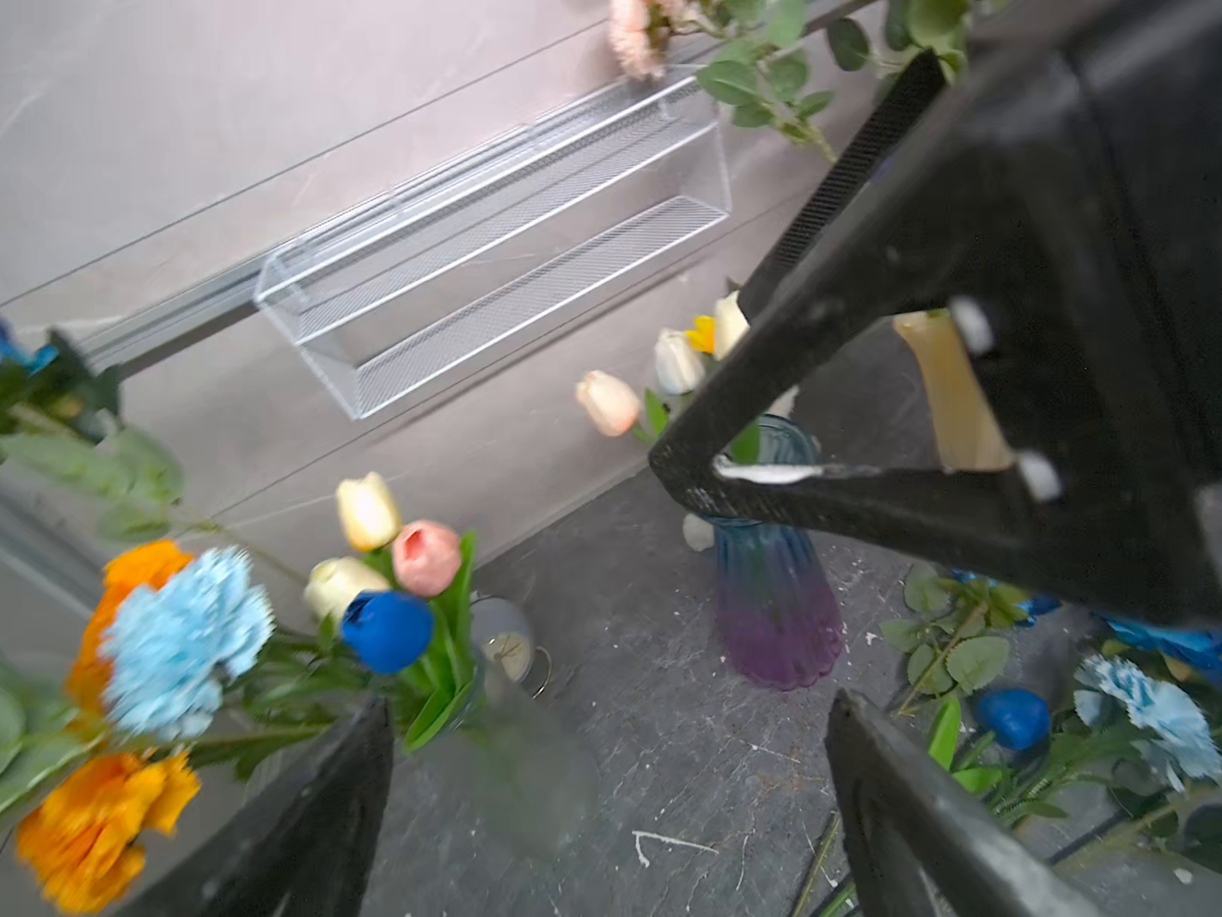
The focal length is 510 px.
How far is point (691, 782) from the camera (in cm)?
42.6
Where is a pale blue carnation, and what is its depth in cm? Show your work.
Pixel: (189, 635)
Edge pixels: (126, 598), (232, 678)
Span in the image = √((232 - 126)² + (678 - 598)²) = 133 px
Actual span ≈ 5.7 cm
Depth = focal length · actual span / span in the image = 510 · 5.7 / 133 = 21.9 cm
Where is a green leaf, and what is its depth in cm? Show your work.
Pixel: (977, 657)
Edge pixels: (954, 678), (1004, 640)
Span in the image = √((1004 - 954)² + (678 - 640)²) = 63 px
Actual span ≈ 5.1 cm
Depth = focal length · actual span / span in the image = 510 · 5.1 / 63 = 41.3 cm
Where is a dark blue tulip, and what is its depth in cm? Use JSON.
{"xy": [1013, 714], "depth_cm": 36.2}
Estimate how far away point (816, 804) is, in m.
0.387
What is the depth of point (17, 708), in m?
0.163
